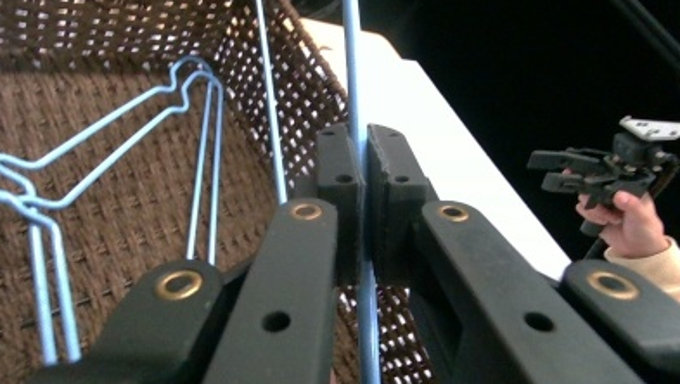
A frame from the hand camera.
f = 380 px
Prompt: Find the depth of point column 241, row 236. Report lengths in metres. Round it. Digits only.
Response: 0.30

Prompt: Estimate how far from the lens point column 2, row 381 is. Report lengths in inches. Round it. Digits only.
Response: 7

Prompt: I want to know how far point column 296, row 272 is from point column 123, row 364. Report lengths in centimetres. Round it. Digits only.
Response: 3

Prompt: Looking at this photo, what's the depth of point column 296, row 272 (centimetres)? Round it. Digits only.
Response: 6

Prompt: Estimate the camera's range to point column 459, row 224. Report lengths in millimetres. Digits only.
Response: 75

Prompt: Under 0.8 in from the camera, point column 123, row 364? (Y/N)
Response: N

